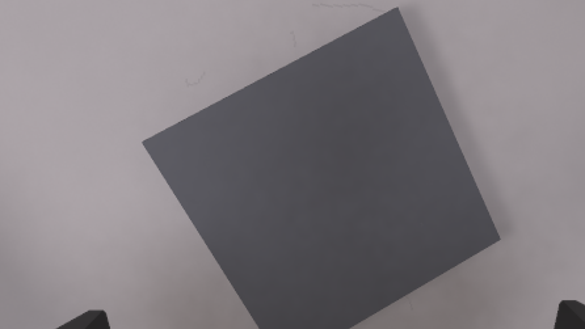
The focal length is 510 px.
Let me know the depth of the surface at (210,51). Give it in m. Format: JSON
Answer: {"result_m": 0.168}
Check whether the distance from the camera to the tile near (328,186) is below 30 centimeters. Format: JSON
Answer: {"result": true}
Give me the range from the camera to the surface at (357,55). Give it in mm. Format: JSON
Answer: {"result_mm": 169}
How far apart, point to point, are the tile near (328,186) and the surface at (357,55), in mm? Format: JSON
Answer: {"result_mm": 45}
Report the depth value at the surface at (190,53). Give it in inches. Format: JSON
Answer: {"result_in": 6.6}
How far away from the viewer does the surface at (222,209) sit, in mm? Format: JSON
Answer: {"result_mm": 172}
